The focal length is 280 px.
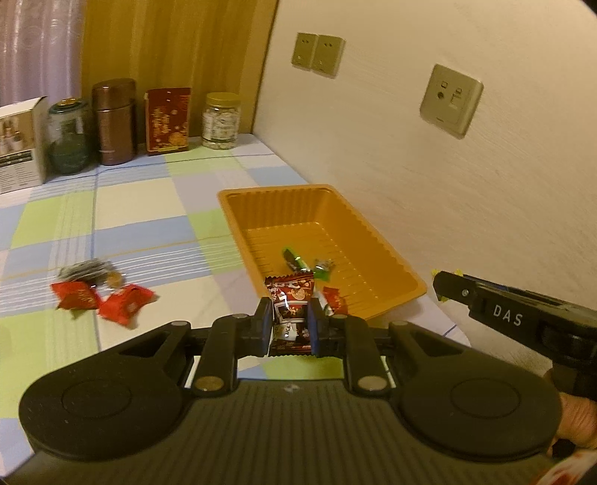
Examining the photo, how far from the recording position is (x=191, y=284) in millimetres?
354

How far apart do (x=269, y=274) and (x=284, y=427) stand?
0.348 meters

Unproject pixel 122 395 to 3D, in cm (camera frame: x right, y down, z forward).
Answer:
(-3.9, 3.7, 4.9)

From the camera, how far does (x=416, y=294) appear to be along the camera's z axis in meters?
0.322

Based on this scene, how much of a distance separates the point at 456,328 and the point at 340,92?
1.577ft

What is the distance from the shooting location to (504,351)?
0.302 meters

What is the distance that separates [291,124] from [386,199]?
1.090ft

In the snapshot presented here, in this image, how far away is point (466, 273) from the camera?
357 mm

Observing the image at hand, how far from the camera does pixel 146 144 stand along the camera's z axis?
0.582m

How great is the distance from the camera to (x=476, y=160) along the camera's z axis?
312 millimetres

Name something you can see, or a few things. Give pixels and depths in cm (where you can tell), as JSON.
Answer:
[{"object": "silver packet", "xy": [85, 271], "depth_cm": 29.0}, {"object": "orange tray", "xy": [238, 220]}, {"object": "white box", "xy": [21, 146]}, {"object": "brown canister", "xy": [114, 121], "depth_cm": 49.4}, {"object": "green candy", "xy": [295, 259], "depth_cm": 37.6}, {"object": "dark red snack packet", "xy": [291, 306], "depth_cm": 14.8}]

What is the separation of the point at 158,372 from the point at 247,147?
73.6 cm

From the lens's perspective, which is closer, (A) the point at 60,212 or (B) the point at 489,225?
(B) the point at 489,225

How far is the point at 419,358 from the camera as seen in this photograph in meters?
0.069

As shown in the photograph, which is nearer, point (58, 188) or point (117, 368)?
point (117, 368)

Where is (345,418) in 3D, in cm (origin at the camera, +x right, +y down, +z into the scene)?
(1.2, 3.8, 4.9)

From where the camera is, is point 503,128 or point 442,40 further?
point 442,40

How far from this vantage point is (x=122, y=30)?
43.0 cm
